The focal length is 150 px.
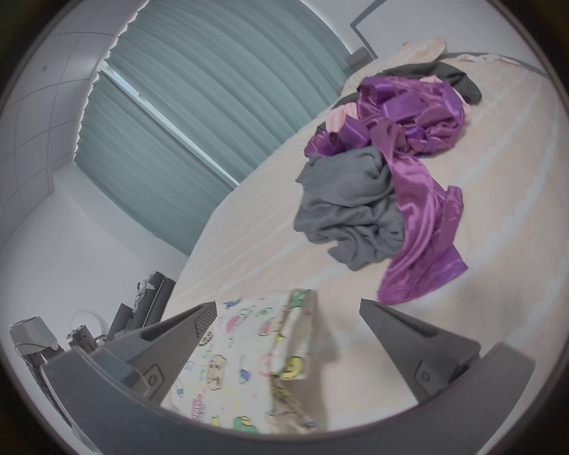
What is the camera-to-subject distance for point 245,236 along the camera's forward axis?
1.434 feet

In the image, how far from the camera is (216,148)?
1380 mm

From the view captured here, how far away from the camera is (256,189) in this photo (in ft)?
2.340

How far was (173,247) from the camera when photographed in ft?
7.006

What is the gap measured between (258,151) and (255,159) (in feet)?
0.287

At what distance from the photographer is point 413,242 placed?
0.337 feet

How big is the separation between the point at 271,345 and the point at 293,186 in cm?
37.3

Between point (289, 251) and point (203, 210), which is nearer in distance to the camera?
point (289, 251)

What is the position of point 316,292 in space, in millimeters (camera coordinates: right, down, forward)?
(39, 77, 174)

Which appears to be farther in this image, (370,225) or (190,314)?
(370,225)

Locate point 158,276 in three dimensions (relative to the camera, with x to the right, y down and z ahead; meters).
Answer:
(-1.769, 0.683, 1.728)

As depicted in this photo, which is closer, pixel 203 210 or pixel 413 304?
pixel 413 304

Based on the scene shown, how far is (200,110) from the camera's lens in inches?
44.33

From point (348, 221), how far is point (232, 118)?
5.231ft

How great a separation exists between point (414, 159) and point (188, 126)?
1.798m

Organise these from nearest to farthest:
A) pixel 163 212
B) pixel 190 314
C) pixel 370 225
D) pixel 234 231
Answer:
1. pixel 190 314
2. pixel 370 225
3. pixel 234 231
4. pixel 163 212

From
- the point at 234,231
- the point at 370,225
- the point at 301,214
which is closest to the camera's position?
the point at 370,225

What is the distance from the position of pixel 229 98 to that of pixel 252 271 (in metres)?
1.577

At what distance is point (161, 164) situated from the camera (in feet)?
4.537

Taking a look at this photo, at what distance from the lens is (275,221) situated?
1.194ft

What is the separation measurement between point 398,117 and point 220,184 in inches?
69.40

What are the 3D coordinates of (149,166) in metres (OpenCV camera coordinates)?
(-1.589, -0.718, 1.359)

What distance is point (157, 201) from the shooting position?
5.379 ft
